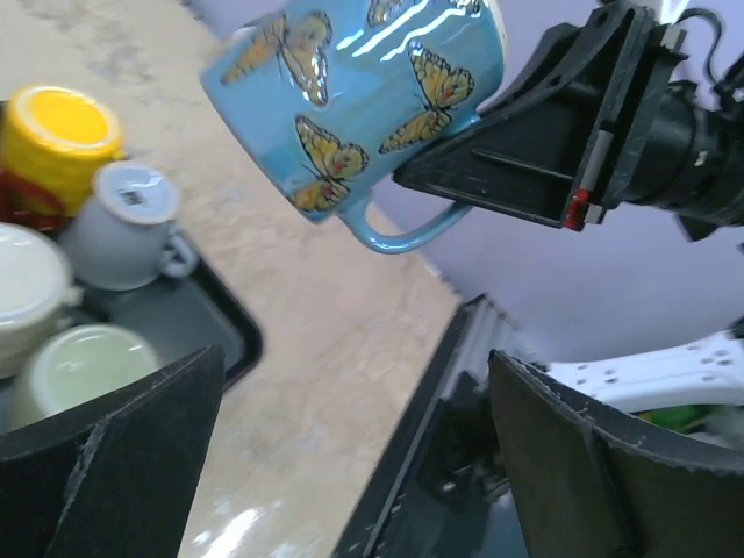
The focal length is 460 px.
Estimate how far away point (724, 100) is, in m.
0.229
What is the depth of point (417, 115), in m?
0.189
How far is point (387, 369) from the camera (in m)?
0.588
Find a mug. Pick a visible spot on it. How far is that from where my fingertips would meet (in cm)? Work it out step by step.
Where the fingertips would meet: pixel (354, 357), depth ~ 14.8 cm
Mug: pixel (124, 241), depth ~ 37.8 cm
Forward = object depth - fingertip depth = 37.8 - 14.8 = 23.0 cm
Right of the fingertips ~ -20.5 cm
Down from the fingertips ~ -5.9 cm
Straight-line distance = sqrt(forward**2 + right**2 + down**2) = sqrt(23.0**2 + (-20.5)**2 + (-5.9)**2) = 31.4 cm
